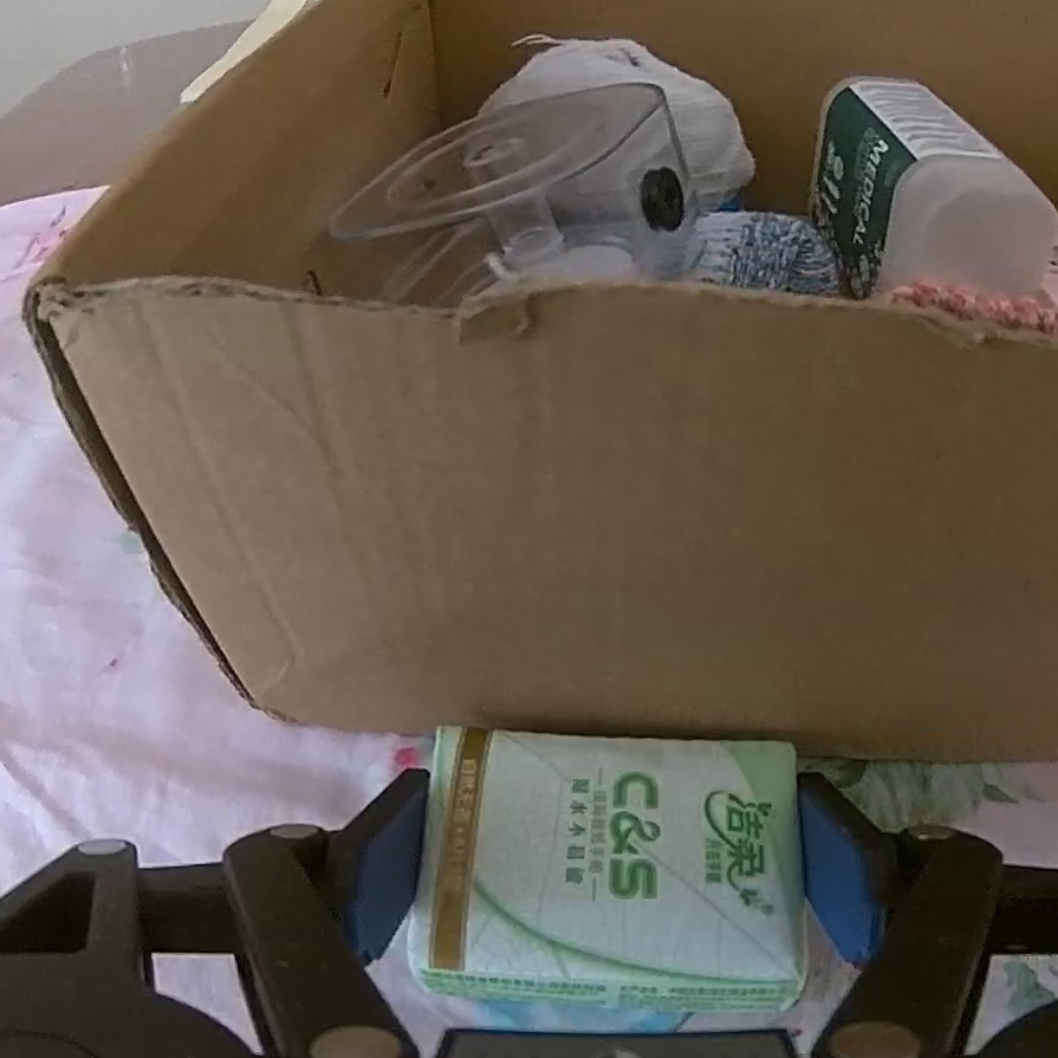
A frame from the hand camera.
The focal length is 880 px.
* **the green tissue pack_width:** 0.06m.
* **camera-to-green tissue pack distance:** 0.13m.
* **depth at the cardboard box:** 0.11m.
